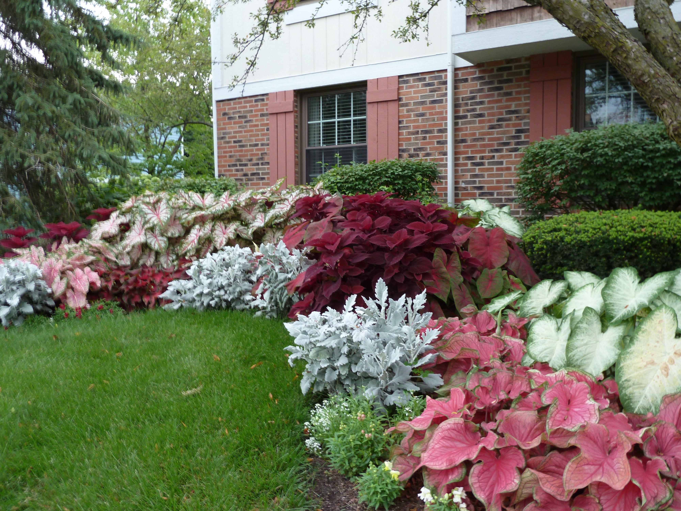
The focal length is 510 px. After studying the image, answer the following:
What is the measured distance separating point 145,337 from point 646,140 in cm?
441

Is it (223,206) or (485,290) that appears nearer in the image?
(485,290)

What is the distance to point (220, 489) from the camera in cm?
170

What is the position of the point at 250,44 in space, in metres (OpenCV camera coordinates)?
(-1.38, -3.22, 7.88)

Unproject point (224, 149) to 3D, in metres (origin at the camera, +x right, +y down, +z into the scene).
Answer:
(-1.78, -1.63, 7.93)

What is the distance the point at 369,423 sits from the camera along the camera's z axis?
72.8 inches

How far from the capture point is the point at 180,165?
1511 centimetres

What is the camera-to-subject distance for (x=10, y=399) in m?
2.40

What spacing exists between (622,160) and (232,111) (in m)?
5.45

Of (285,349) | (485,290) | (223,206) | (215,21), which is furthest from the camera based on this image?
(215,21)

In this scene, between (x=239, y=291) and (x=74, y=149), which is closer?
(x=239, y=291)

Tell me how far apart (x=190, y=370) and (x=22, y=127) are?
15.7 feet

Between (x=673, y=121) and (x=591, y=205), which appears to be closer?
(x=673, y=121)

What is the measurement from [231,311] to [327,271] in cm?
128

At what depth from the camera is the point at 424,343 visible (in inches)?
82.0

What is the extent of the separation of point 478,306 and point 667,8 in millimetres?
1930

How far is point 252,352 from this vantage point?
2.77 m

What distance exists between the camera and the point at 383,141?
268 inches

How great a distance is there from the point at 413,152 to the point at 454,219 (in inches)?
138

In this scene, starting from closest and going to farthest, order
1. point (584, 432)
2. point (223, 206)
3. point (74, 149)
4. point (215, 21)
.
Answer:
point (584, 432) < point (223, 206) < point (74, 149) < point (215, 21)

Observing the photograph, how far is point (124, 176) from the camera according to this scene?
644 centimetres

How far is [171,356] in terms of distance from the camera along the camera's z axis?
111 inches

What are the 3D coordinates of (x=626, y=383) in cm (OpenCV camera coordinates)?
(90, 40, 162)
